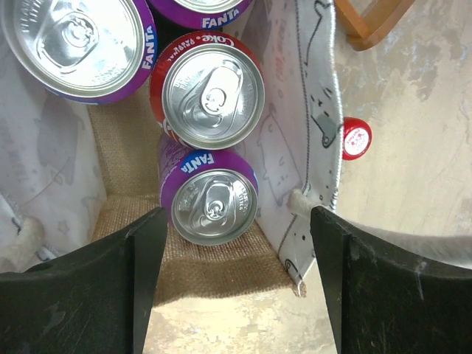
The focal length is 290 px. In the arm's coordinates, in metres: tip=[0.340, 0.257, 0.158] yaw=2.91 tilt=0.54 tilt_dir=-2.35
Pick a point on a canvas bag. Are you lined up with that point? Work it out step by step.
Canvas bag: at (292, 150)
Going straight down, the gripper lands at: (224, 188)
Error right in the image ≈ 0.038 m
Error up in the image ≈ 0.022 m
Image right, in the arm's axes = (cos(yaw), sin(yaw)) = (cos(2.91), sin(2.91)) = (-0.973, 0.230)
Image up, in the arm's axes = (-sin(yaw), cos(yaw)) = (-0.230, -0.973)
Move = error right · image right + error up · image up = 0.038 · (-0.973, 0.230) + 0.022 · (-0.230, -0.973) = (-0.042, -0.013) m
New position = tip + move = (0.340, 0.257) + (-0.042, -0.013) = (0.298, 0.244) m
Length of the move = √((-0.042)² + (-0.013)²) = 0.044 m
Lined up (within 0.02 m)? 0.044 ≥ 0.02, so no
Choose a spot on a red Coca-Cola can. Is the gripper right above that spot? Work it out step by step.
Red Coca-Cola can: at (207, 92)
Going straight down, the gripper lands at: (224, 188)
Error right in the image ≈ -0.008 m
Error up in the image ≈ 0.057 m
Image right, in the arm's axes = (cos(yaw), sin(yaw)) = (cos(2.91), sin(2.91)) = (-0.973, 0.230)
Image up, in the arm's axes = (-sin(yaw), cos(yaw)) = (-0.230, -0.973)
Move = error right · image right + error up · image up = -0.008 · (-0.973, 0.230) + 0.057 · (-0.230, -0.973) = (-0.005, -0.057) m
New position = tip + move = (0.340, 0.257) + (-0.005, -0.057) = (0.335, 0.200) m
Length of the move = √((-0.005)² + (-0.057)²) = 0.057 m
Lined up (within 0.02 m)? 0.057 ≥ 0.02, so no
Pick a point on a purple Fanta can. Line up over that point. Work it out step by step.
Purple Fanta can: at (91, 49)
Going straight down, the gripper lands at: (224, 188)
Error right in the image ≈ -0.058 m
Error up in the image ≈ 0.077 m
Image right, in the arm's axes = (cos(yaw), sin(yaw)) = (cos(2.91), sin(2.91)) = (-0.973, 0.230)
Image up, in the arm's axes = (-sin(yaw), cos(yaw)) = (-0.230, -0.973)
Move = error right · image right + error up · image up = -0.058 · (-0.973, 0.230) + 0.077 · (-0.230, -0.973) = (0.039, -0.088) m
New position = tip + move = (0.340, 0.257) + (0.039, -0.088) = (0.379, 0.169) m
Length of the move = √(0.039² + (-0.088)²) = 0.096 m
Already lined up (within 0.02 m)? 0.096 ≥ 0.02, so no
